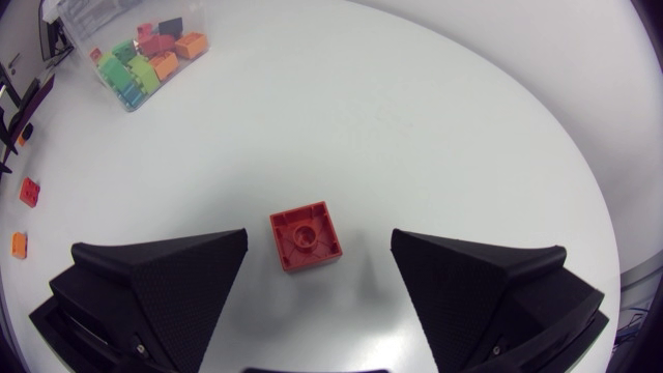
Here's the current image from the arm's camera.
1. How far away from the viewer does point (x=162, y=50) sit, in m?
About 0.189 metres from the camera.
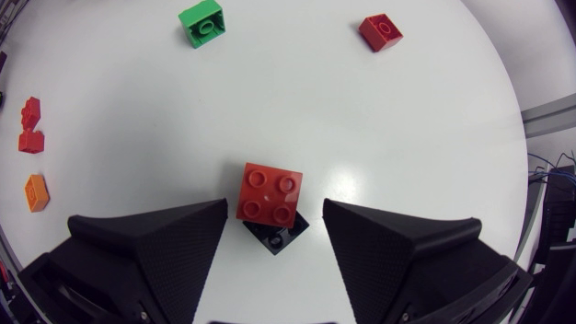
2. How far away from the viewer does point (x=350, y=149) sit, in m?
About 0.161 metres from the camera.
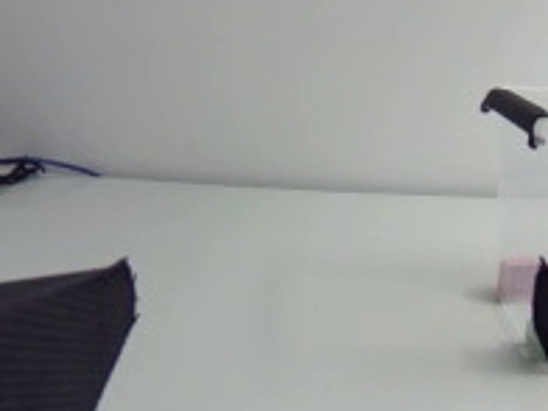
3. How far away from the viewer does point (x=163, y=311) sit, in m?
About 0.505 metres from the camera.
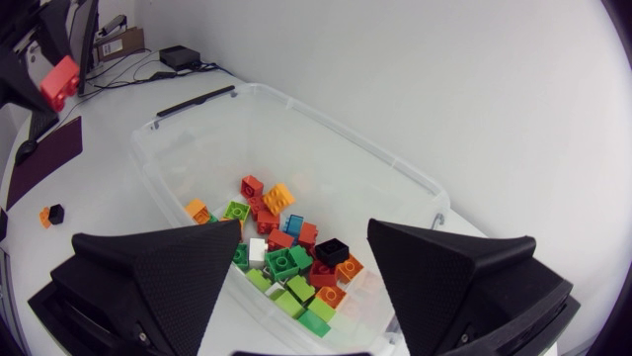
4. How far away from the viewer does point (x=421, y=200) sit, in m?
About 0.208 metres from the camera.
